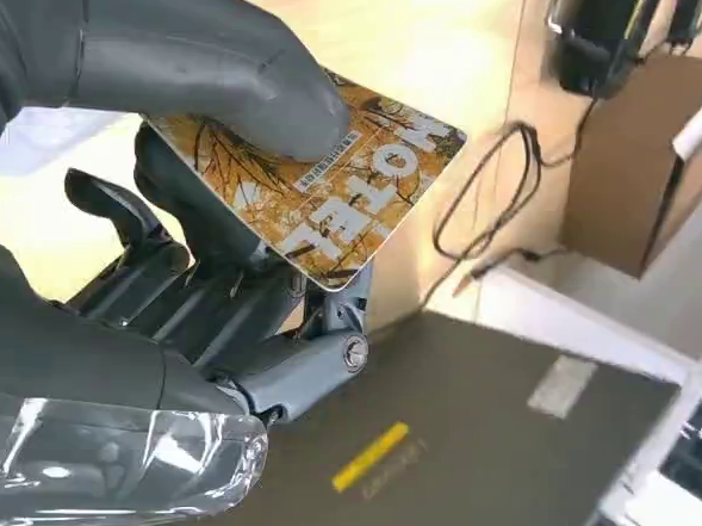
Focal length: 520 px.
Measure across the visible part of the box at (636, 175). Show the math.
Real size ≈ 29.1 cm
Endpoints: (592, 258), (700, 58)
Apparent size = sqrt((700 - 592)^2 + (258 - 58)^2) = 227 px
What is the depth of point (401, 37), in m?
0.359
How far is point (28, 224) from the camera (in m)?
0.236
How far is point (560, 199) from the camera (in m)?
0.712
